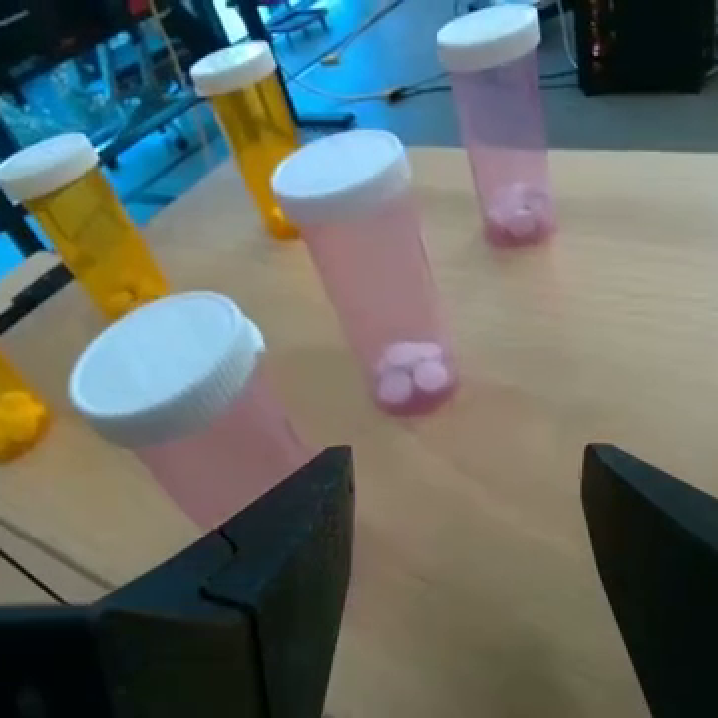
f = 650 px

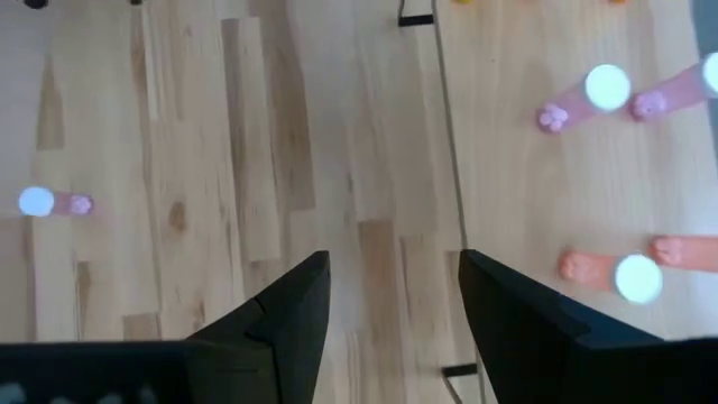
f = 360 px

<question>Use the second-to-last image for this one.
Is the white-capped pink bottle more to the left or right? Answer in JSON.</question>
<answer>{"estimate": "right"}</answer>
